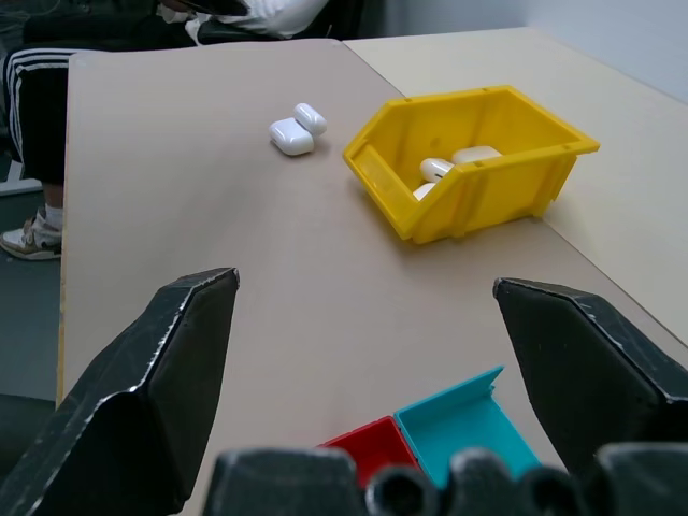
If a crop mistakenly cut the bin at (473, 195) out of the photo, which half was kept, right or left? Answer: left
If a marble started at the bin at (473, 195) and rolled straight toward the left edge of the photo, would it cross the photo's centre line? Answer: yes
